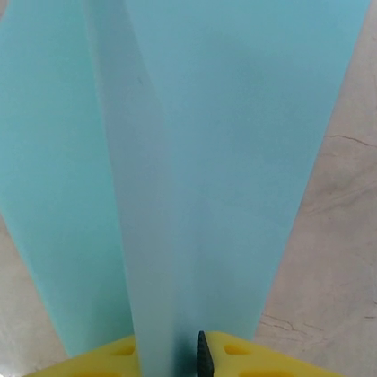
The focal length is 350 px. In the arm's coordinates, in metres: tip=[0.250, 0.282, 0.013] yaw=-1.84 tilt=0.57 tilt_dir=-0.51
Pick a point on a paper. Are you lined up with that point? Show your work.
Paper: at (195, 135)
Spot straight below the gripper: (178, 349)
Gap right in the picture ≈ 0.006 m
Gap up in the picture ≈ 0.059 m
Picture right, in the arm's axes = (cos(yaw), sin(yaw)) = (cos(-1.84), sin(-1.84)) = (-0.266, -0.964)
Picture up, in the arm's axes = (-sin(yaw), cos(yaw)) = (0.964, -0.266)
Move = gap right · picture right + gap up · picture up = 0.006 · (-0.266, -0.964) + 0.059 · (0.964, -0.266) = (0.055, -0.021) m
Goal = tip + move = (0.250, 0.282) + (0.055, -0.021) = (0.305, 0.261) m
Distance to move = √(0.055² + (-0.021)²) = 0.059 m
Lined up (within 0.02 m)? 0.059 ≥ 0.02, so no
